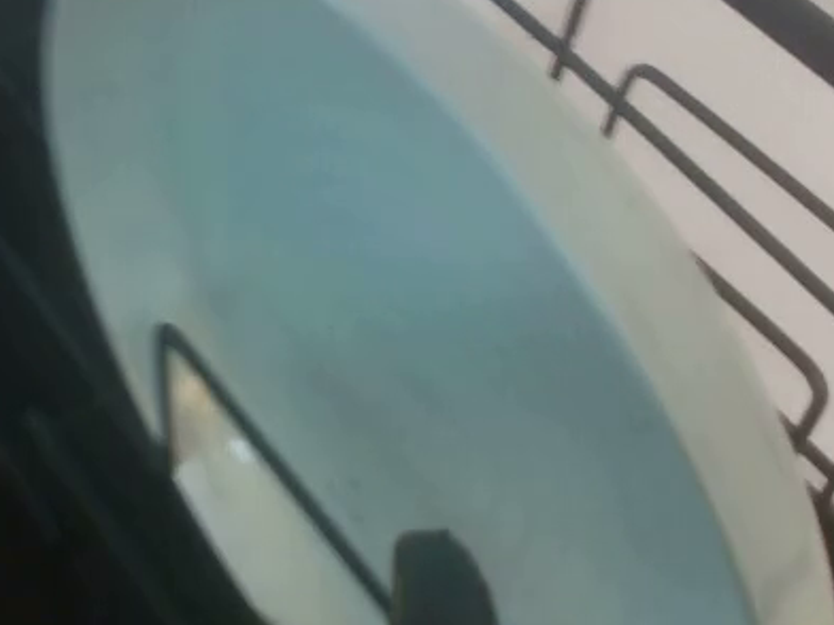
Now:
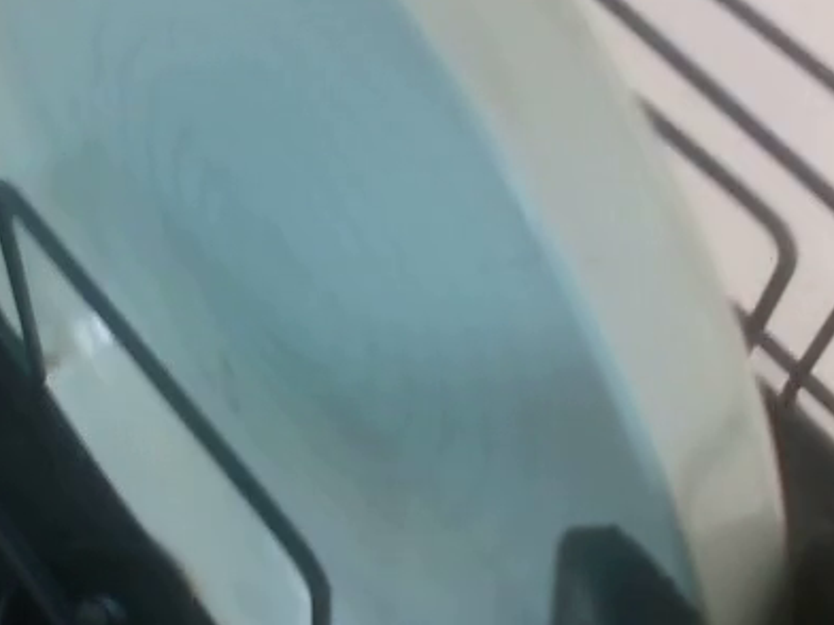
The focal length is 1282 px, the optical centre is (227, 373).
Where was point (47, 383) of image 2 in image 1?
[173, 478]
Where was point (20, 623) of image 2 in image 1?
out of view
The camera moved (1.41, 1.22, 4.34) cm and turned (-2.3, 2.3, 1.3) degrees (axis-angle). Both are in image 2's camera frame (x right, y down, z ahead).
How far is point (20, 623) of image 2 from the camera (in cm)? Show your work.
Same point in image 1: out of view, so can't triangulate
Estimated depth ≈ 25.8 cm
